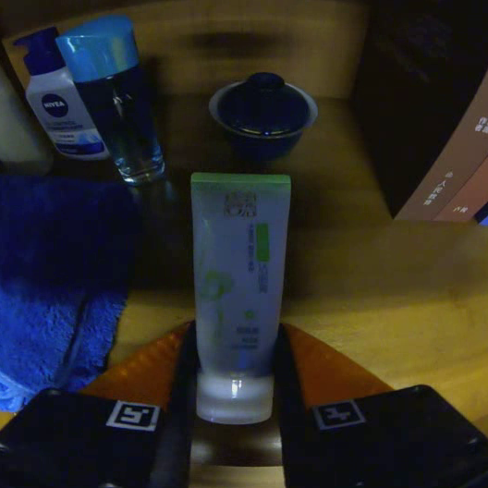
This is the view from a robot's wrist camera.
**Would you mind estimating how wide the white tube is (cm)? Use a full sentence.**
The white tube has a width of 3.3 centimetres.

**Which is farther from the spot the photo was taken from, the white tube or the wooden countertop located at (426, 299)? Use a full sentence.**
Ranking the white tube and the wooden countertop by depth, the farther comes out as the wooden countertop.

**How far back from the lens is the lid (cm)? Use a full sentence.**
The range from the camera to the lid is 18.0 centimetres.

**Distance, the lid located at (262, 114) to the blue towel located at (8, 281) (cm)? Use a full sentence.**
The real-world distance between the lid and the blue towel is approximately 17.7 centimetres.

